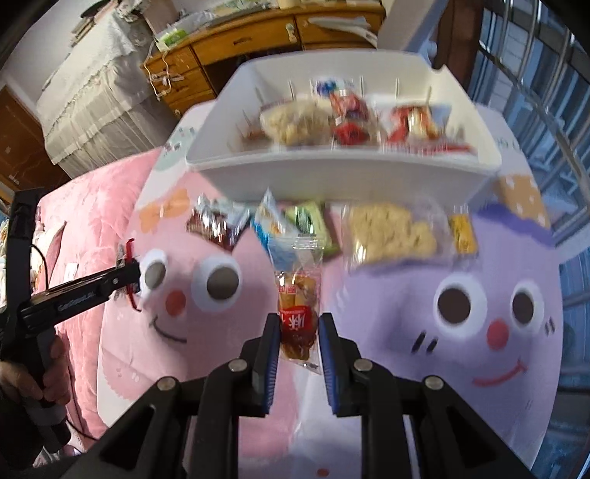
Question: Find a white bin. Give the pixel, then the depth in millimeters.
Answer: x=337, y=178, 215 mm

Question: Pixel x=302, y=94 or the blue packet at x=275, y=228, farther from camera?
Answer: pixel x=302, y=94

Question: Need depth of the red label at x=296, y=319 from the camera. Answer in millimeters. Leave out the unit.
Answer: 110

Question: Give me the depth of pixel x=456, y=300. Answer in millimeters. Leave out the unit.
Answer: 189

